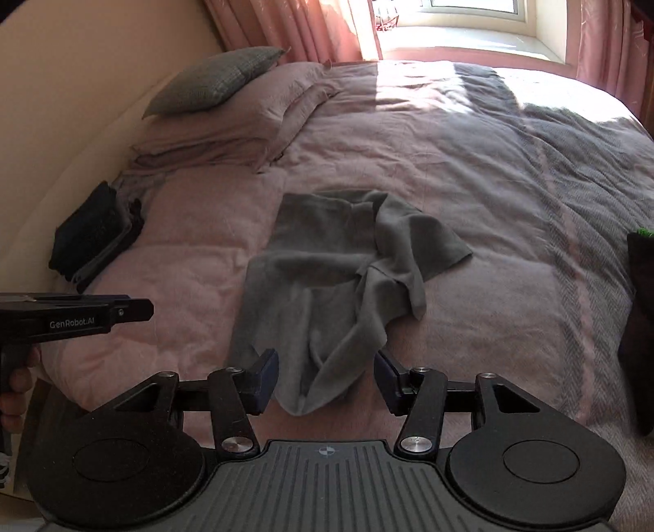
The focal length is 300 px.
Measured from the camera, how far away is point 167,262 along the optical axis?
706 mm

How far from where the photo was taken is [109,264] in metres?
0.78

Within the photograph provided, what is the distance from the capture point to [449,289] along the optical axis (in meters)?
0.45

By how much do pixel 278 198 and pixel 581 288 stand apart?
68.5 centimetres

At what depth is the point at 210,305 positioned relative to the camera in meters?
0.57

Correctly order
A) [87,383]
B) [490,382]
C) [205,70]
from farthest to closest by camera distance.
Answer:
1. [205,70]
2. [87,383]
3. [490,382]

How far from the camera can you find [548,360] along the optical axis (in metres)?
0.35

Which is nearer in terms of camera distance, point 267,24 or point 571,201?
point 571,201

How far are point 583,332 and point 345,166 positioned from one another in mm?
615

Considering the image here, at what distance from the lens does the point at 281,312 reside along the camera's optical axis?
49.5cm

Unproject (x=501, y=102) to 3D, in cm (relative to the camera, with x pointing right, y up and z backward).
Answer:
(55.9, 58.1, -72.9)

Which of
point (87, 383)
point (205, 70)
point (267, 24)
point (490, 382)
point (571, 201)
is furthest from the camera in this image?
point (267, 24)

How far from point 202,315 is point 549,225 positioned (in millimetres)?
700

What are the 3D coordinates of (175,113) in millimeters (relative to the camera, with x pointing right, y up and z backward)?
(-546, 620, -890)

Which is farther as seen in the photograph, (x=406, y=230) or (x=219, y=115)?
(x=219, y=115)

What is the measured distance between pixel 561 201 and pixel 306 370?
2.038ft

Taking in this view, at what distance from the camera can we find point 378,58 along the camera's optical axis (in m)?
1.40

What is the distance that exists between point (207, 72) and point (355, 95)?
0.51 metres

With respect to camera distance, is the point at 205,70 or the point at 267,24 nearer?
the point at 205,70

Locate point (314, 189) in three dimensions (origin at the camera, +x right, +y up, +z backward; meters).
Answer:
(-0.025, 0.219, -0.683)

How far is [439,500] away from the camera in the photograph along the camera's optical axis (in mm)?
42

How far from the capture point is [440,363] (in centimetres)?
39.6

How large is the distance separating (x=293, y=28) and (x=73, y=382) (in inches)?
76.92
